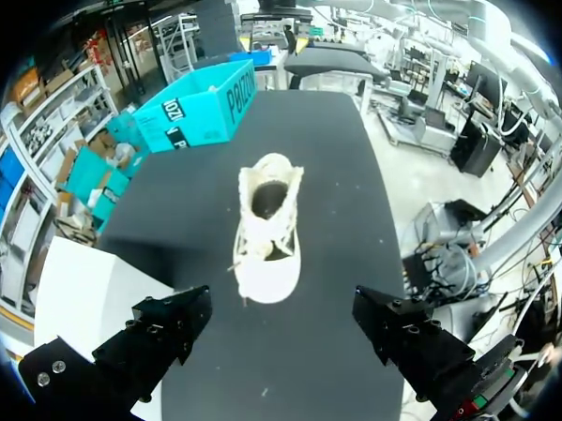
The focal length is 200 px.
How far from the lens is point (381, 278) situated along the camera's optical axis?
270mm

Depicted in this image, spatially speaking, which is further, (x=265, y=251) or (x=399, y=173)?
(x=399, y=173)

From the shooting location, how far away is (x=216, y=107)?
416mm

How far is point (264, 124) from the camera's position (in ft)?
1.799

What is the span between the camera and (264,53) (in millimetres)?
1175

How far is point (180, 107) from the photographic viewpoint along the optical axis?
0.406 metres

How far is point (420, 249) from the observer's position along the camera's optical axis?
2.860 feet

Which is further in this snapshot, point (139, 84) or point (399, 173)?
point (139, 84)

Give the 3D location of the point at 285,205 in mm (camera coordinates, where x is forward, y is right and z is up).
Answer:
(253, 6, 6)

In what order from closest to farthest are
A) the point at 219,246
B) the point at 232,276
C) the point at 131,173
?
the point at 232,276
the point at 219,246
the point at 131,173

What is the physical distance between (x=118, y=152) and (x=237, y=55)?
1492 millimetres

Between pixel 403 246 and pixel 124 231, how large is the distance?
4.055 feet

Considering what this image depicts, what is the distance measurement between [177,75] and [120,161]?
8.039 ft

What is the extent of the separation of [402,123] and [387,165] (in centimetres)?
81.4

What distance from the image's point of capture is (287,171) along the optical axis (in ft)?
1.093

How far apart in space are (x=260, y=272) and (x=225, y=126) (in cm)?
38.8

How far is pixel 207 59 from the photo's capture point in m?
1.213

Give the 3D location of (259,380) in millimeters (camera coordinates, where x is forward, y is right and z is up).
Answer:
(195, -30, -230)

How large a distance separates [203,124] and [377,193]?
1.470 feet

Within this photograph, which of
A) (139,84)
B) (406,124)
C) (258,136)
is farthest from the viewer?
(139,84)

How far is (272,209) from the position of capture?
28.2 cm

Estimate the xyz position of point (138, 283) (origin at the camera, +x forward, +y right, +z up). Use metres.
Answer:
(0.196, -0.187, -0.092)
